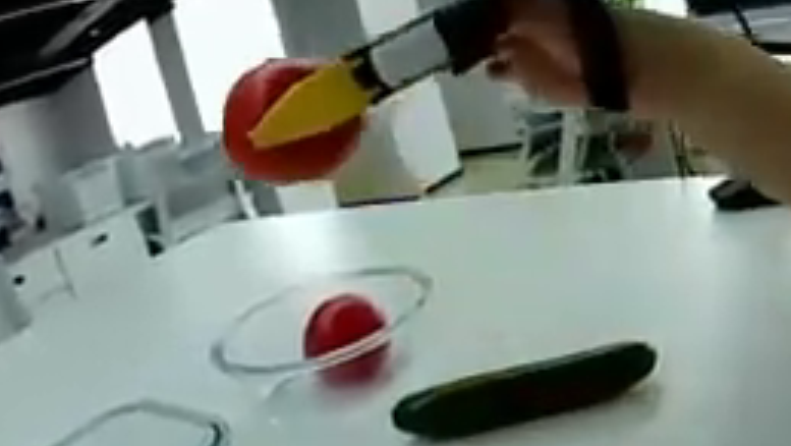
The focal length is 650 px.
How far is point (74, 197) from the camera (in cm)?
239.1
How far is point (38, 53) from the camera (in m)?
5.404
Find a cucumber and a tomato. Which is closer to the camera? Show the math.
Cucumber: pixel (526, 392), depth ≈ 38.4 cm
Tomato: pixel (309, 157), depth ≈ 30.6 cm
Comparison: 30.6 < 38.4
Closer: tomato
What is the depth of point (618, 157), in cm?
241.8
